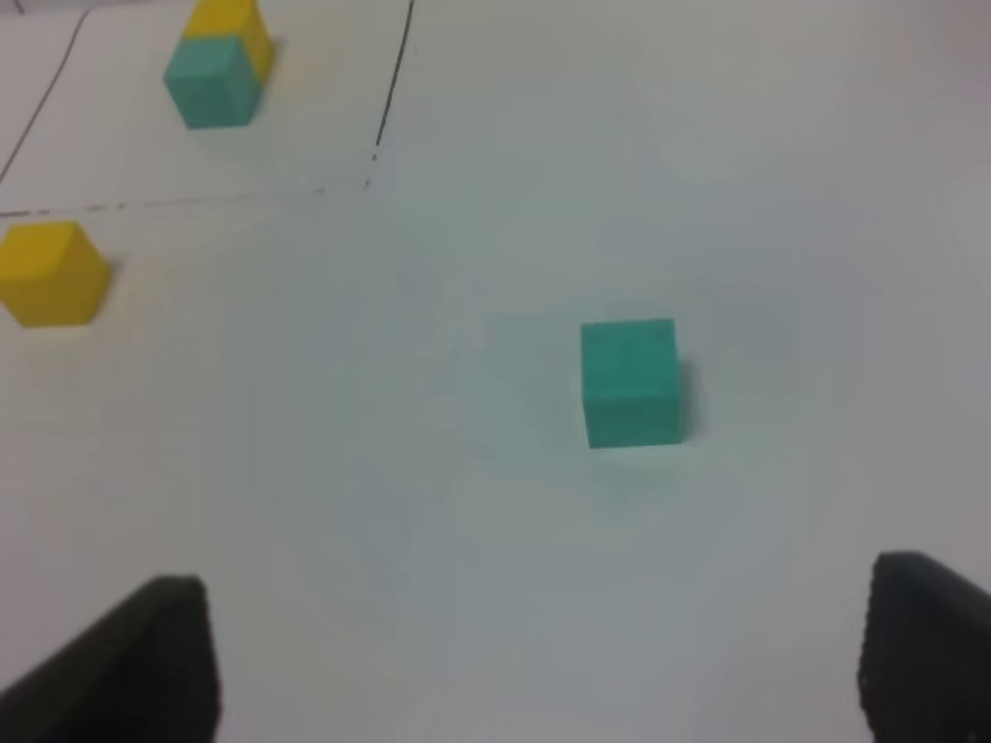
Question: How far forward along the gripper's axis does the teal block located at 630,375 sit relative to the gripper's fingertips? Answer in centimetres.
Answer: 26.1 cm

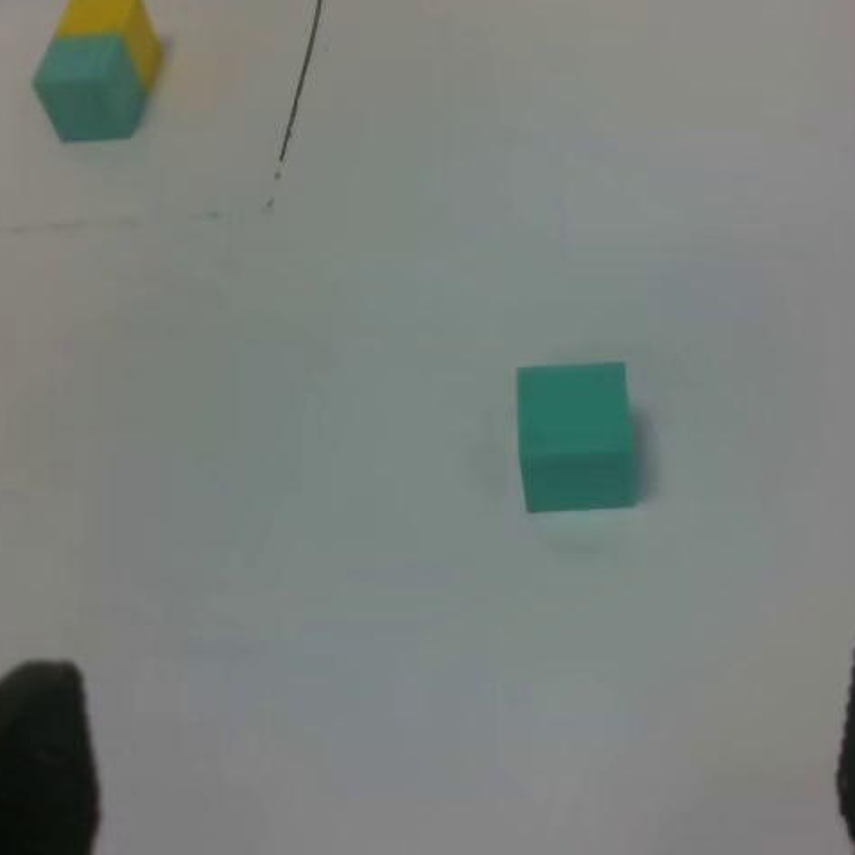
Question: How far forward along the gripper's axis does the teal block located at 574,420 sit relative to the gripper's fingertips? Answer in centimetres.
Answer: 26.4 cm

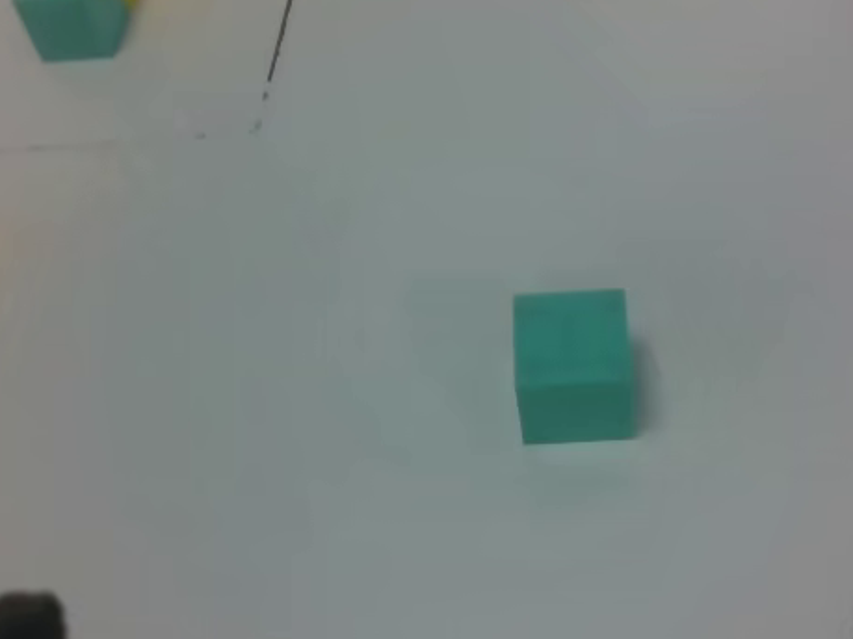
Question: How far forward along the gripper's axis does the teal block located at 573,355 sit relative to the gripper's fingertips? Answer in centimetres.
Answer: 26.1 cm

